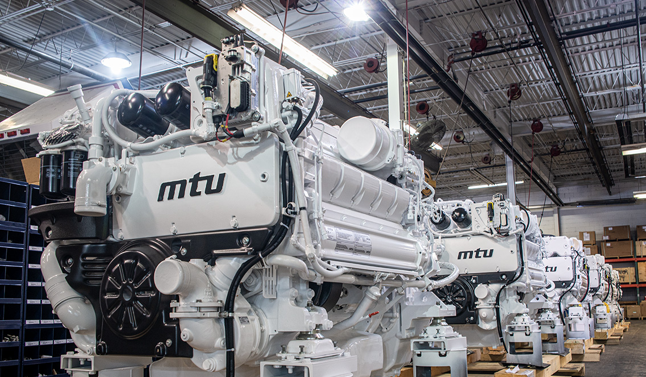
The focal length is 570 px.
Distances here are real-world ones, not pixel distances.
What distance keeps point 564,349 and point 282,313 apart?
7.79 meters

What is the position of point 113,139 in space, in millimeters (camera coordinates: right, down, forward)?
(-1371, -320, 3770)

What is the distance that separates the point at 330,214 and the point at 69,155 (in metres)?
1.75

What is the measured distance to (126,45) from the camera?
1130 centimetres

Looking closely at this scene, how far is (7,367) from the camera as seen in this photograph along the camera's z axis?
5455 millimetres

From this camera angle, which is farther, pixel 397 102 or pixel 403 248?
pixel 397 102

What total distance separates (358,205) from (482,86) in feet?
33.9

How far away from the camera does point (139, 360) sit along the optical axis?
391 centimetres

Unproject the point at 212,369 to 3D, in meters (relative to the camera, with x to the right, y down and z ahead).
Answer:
(-0.60, 0.97, 3.11)

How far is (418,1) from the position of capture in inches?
360

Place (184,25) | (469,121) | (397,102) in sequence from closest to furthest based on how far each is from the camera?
(184,25), (397,102), (469,121)

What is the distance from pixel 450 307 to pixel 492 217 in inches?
92.6

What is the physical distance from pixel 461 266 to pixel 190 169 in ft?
18.2

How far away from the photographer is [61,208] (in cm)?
370

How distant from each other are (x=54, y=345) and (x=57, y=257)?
2450 millimetres

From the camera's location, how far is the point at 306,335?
11.2ft

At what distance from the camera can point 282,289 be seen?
338cm

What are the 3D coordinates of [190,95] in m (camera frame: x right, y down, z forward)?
(-0.81, -0.57, 3.53)

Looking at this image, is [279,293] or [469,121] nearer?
[279,293]

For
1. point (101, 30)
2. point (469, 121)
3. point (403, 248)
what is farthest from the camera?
point (469, 121)

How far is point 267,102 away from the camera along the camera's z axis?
3356mm

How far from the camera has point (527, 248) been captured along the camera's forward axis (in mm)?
8494

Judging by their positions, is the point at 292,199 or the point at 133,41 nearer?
the point at 292,199
